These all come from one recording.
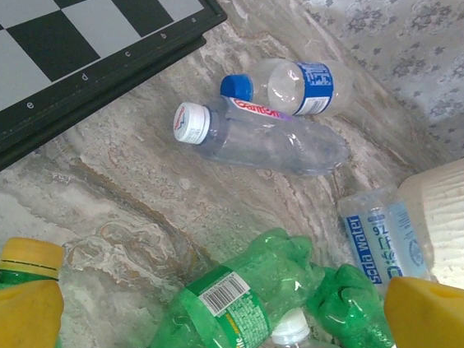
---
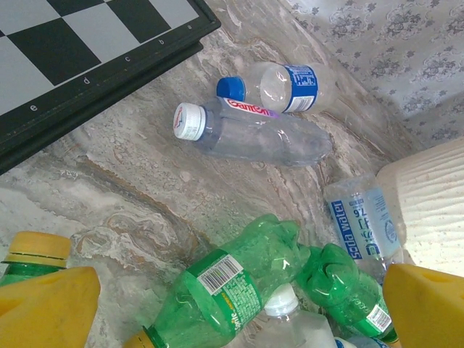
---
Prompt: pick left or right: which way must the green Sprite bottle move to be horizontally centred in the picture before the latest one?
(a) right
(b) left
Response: (b)

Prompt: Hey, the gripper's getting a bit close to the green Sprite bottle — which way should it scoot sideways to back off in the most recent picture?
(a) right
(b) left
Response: (a)

